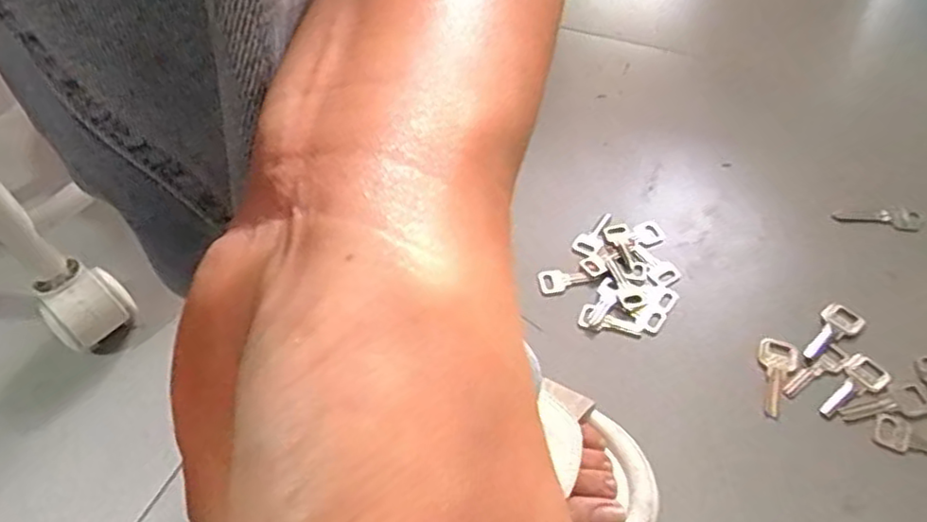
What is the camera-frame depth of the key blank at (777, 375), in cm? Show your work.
Edge pixels: (775, 339), (775, 419)
True size across the view ≈ 5.0 cm
Size in pixels = 419 - 339 = 80 px
Focal length ≈ 680 px
Depth = focal length · true size / size in pixels = 680 · 5.0 / 80 = 42.5 cm
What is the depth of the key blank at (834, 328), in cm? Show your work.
Edge pixels: (802, 356), (864, 319)
True size across the view ≈ 4.6 cm
Size in pixels = √((864 - 802)² + (356 - 319)²) = 72 px
Depth = focal length · true size / size in pixels = 680 · 4.6 / 72 = 43.4 cm
